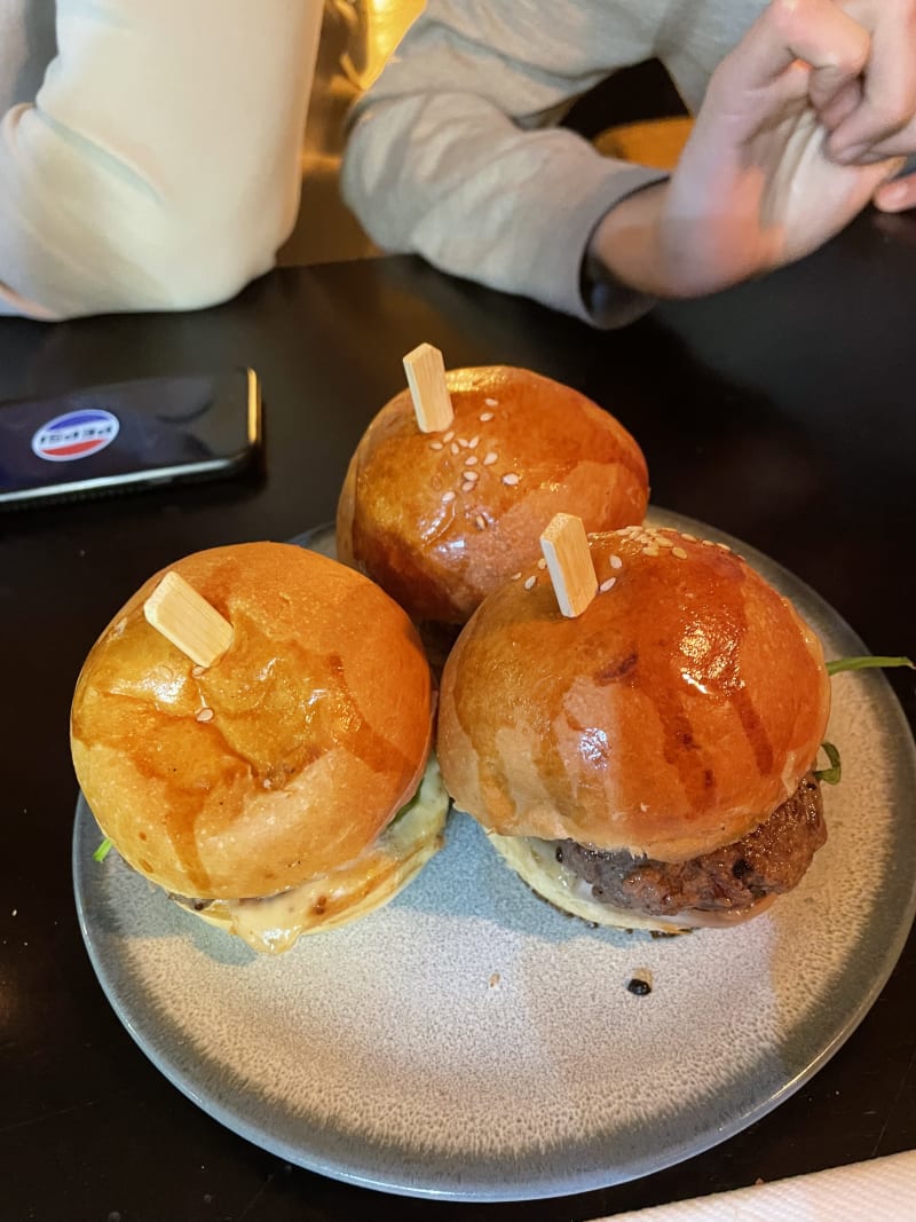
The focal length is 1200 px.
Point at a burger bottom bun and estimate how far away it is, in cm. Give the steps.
Pixel: (587, 906)
Endpoints: (490, 842), (756, 915)
Span in the image = √((756 - 490)² + (915 - 842)²) = 276 px
True span ≈ 6.4 cm
Depth = focal length × true span / span in the image = 1200 × 6.4 / 276 = 27.8 cm
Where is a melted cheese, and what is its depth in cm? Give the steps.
Pixel: (345, 880)
Endpoints: (244, 938), (447, 812)
Span in the image = √((447 - 244)² + (938 - 812)²) = 239 px
True span ≈ 5.5 cm
Depth = focal length × true span / span in the image = 1200 × 5.5 / 239 = 27.6 cm
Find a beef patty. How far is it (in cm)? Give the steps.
Pixel: (710, 870)
Endpoints: (592, 890), (824, 838)
Span in the image = √((824 - 592)² + (890 - 838)²) = 238 px
True span ≈ 5.1 cm
Depth = focal length × true span / span in the image = 1200 × 5.1 / 238 = 25.7 cm
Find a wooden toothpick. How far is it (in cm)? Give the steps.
Pixel: (569, 564)
Endpoints: (561, 513), (578, 615)
Span in the image = √((578 - 561)² + (615 - 513)²) = 103 px
True span ≈ 2.0 cm
Depth = focal length × true span / span in the image = 1200 × 2.0 / 103 = 23.3 cm
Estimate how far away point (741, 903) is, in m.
0.259
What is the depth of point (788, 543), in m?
0.365
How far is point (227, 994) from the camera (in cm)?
27.4
